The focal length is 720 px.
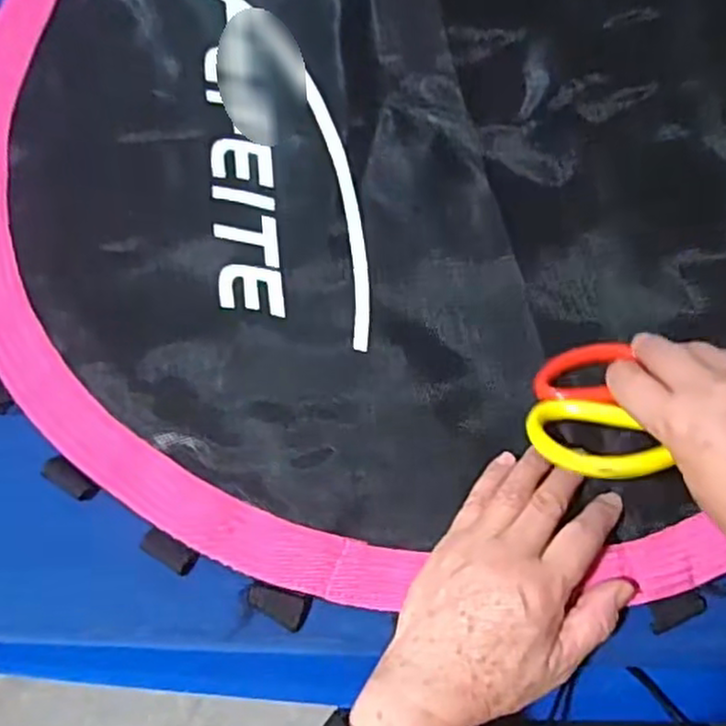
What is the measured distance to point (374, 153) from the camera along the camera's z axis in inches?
21.02

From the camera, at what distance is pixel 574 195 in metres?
0.505

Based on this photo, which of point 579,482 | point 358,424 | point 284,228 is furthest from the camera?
point 284,228

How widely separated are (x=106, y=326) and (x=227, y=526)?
0.536ft

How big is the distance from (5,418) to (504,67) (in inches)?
16.41

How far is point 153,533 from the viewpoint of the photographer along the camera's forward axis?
0.445 meters

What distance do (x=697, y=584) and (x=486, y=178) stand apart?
303mm

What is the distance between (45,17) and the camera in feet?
1.985

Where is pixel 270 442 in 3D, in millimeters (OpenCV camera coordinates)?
(-56, 54, 466)

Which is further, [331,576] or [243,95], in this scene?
[243,95]

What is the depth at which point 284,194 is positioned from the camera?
0.531 meters

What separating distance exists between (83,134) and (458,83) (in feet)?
0.891

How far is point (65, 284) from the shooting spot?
1.716 ft

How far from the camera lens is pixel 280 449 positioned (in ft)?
1.518

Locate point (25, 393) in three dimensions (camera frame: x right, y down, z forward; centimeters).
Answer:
(-21.1, 2.5, 48.9)

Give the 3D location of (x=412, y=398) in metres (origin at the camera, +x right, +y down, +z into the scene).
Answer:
(0.034, 0.026, 0.460)

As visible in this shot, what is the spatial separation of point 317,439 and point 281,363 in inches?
2.32

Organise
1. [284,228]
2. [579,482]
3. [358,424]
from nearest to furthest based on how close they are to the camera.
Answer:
[579,482] < [358,424] < [284,228]

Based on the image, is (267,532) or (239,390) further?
(239,390)

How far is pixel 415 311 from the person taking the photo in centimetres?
48.5

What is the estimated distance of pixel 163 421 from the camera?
0.481 meters

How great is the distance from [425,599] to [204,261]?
0.901 ft

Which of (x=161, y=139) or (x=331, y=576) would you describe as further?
(x=161, y=139)
